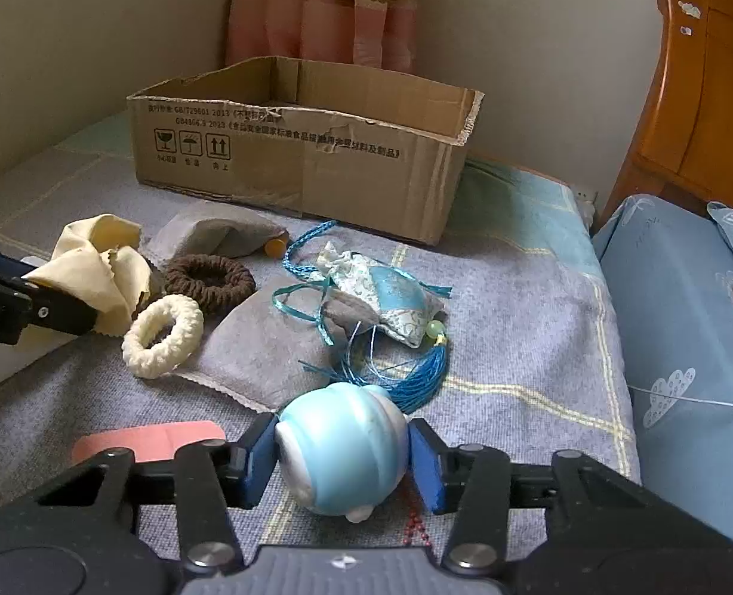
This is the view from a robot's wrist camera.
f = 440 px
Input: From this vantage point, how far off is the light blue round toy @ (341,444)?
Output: Roughly 11.9 centimetres.
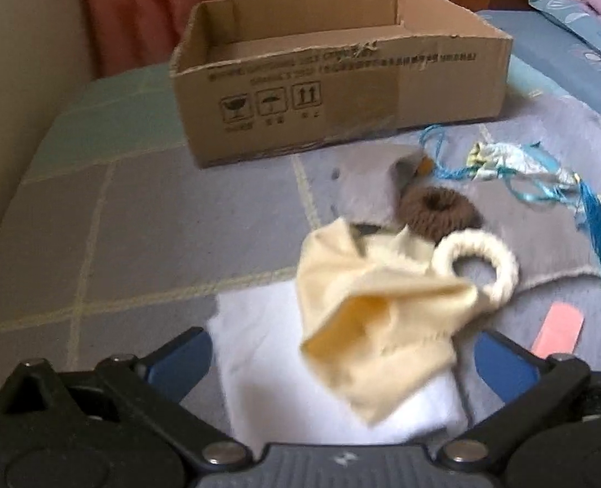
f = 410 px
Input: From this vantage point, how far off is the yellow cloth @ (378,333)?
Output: Roughly 16.8 centimetres.
